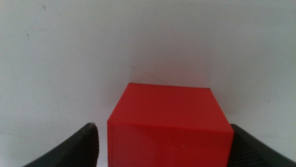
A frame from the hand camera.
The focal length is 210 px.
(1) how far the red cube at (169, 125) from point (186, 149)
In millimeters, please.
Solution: Straight line: 14 mm.
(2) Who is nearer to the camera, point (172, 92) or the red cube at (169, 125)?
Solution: That would be the red cube at (169, 125).
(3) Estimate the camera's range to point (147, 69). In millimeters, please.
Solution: Looks like 131 mm.
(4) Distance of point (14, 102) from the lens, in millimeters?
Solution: Approximately 149 mm.
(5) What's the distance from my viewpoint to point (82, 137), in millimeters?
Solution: Somewhere near 97 mm.
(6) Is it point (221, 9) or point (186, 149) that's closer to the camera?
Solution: Looks like point (186, 149).
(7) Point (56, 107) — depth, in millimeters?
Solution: It's roughly 146 mm from the lens.
